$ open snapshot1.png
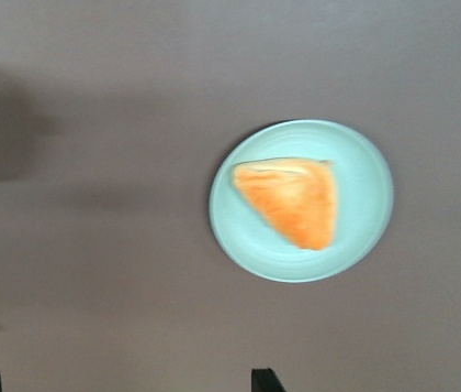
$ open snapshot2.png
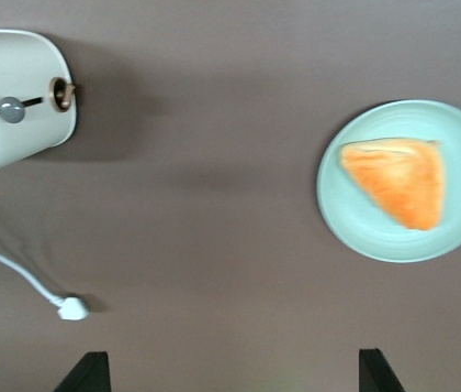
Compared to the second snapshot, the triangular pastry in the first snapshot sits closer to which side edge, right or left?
left
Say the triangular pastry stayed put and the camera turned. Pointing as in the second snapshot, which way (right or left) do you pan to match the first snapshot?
right
